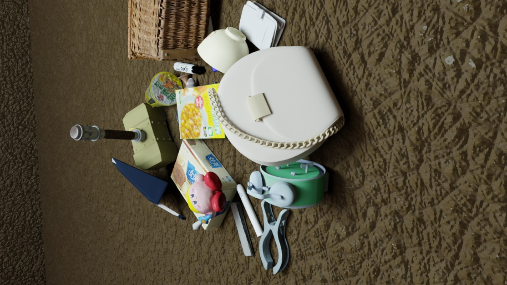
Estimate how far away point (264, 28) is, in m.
0.872
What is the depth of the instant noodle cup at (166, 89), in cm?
121.7
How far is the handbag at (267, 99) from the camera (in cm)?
78.0
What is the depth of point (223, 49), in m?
0.884
